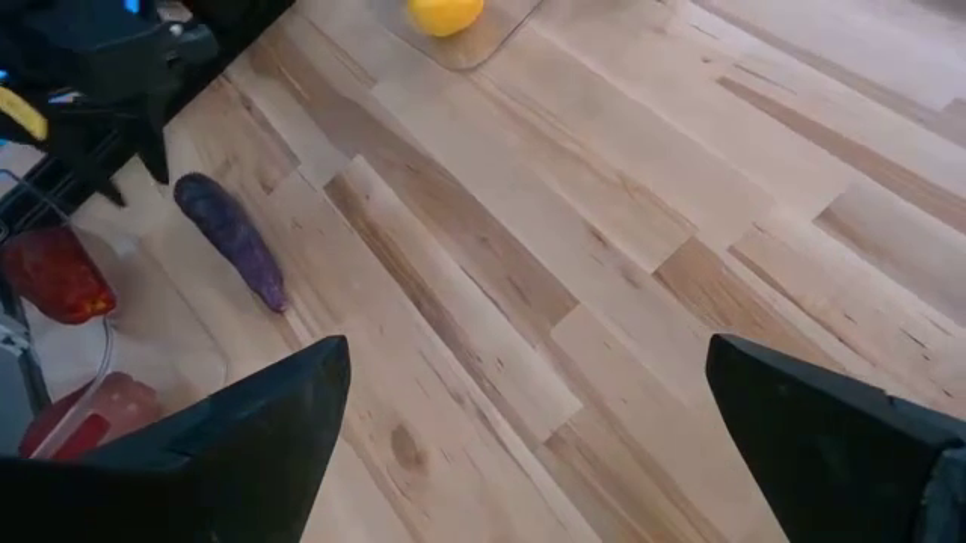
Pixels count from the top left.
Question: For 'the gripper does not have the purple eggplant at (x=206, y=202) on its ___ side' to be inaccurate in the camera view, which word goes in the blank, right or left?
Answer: left

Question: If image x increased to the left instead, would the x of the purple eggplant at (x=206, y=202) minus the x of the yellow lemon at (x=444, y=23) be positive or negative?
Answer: positive

